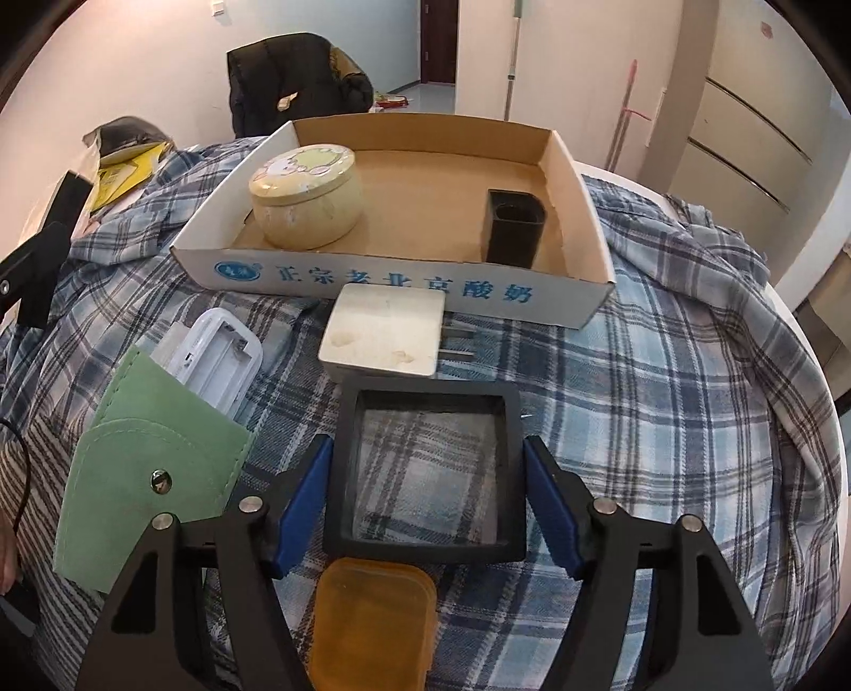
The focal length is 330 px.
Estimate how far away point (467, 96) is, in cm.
116.9
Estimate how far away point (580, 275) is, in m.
0.16
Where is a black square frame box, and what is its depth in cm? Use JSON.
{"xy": [425, 468], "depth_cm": 12.5}
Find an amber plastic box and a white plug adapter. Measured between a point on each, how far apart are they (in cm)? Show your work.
Amber plastic box: at (372, 622), depth ≈ 8.9 cm
White plug adapter: at (383, 330), depth ≈ 13.5 cm
Gap across the image ≈ 10.8 cm
Depth gap = 13.5 − 8.9 = 4.6 cm
Total distance = √(gap across the image² + depth gap²) = √(10.8² + 4.6²) = 11.7 cm
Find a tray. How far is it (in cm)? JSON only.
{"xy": [405, 279], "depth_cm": 14.4}
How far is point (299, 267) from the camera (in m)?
0.14
